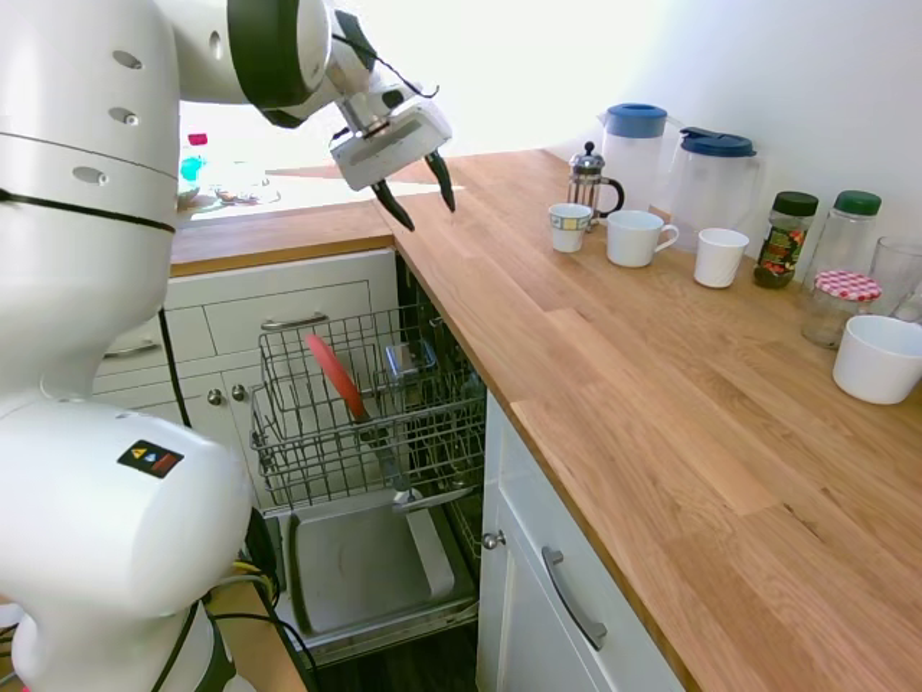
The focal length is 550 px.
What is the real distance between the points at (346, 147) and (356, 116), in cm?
7.2
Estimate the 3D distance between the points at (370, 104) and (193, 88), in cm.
47.3
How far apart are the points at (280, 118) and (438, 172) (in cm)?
24.6
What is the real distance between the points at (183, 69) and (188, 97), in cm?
3.2
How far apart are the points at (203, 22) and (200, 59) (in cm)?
2.3
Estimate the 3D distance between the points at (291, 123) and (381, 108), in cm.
13.5
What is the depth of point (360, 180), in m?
0.913
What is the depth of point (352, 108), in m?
0.822
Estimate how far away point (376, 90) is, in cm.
81.8
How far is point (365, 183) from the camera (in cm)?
91.5
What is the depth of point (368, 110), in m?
0.819
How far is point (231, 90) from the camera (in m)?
0.379
